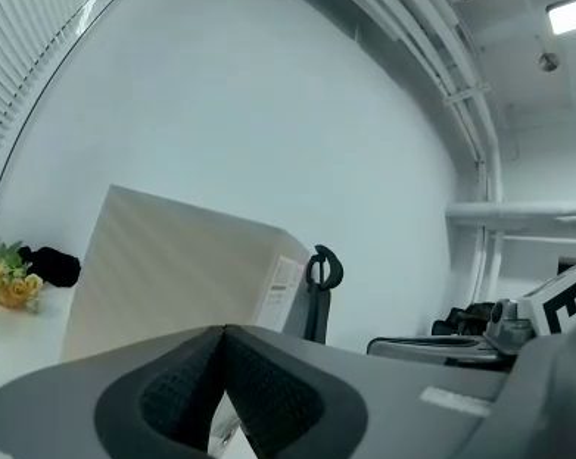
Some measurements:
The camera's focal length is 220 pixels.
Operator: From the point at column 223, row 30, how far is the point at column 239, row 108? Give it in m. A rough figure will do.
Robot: Approximately 0.43 m.
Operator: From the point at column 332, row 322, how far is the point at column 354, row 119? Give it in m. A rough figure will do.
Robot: Approximately 1.16 m.
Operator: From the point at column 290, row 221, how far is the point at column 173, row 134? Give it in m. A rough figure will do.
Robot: Approximately 0.61 m.
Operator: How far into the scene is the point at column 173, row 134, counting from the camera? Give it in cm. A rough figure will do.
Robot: Approximately 69 cm.
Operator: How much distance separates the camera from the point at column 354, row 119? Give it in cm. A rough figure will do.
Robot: Approximately 128 cm.
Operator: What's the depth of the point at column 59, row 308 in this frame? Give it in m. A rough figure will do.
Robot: Approximately 0.33 m.
